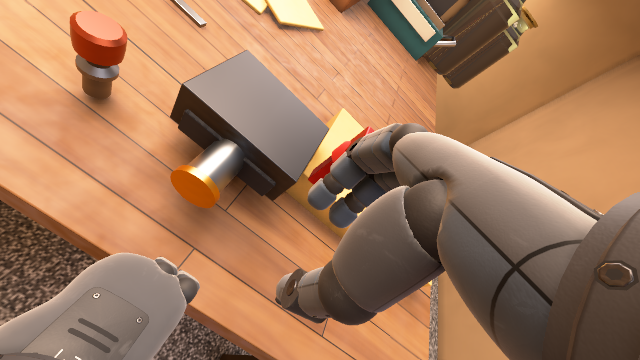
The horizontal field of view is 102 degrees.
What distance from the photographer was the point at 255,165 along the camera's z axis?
311mm

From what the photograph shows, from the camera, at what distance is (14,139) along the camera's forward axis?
0.245 meters

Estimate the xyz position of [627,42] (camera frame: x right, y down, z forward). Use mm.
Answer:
(2212, -989, 1869)

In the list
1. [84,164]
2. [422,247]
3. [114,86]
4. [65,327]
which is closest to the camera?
[422,247]

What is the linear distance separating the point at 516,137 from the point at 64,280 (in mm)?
2958

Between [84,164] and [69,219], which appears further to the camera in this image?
[84,164]

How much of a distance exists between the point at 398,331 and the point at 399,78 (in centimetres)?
90.3

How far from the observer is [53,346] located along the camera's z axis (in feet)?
0.358

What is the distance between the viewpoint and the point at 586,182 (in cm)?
156.3

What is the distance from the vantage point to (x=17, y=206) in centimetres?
25.0

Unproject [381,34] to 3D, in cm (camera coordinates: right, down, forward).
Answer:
(27.1, -64.1, 114.5)

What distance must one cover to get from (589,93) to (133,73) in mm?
2888

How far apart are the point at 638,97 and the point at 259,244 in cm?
258.7

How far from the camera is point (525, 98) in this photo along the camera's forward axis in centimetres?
229.4

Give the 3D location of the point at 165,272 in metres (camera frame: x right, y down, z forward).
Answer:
(-0.100, 0.060, 0.169)

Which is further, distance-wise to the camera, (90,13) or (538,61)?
(538,61)

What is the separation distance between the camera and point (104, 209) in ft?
0.866

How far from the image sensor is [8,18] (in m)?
0.287

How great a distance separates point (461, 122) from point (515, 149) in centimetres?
57.5

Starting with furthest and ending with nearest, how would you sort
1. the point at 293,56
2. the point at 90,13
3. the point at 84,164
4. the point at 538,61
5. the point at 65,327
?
the point at 538,61 > the point at 293,56 > the point at 84,164 > the point at 90,13 > the point at 65,327

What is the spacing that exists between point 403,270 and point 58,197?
0.323m

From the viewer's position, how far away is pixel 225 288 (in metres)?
0.301

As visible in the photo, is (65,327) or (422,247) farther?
(65,327)
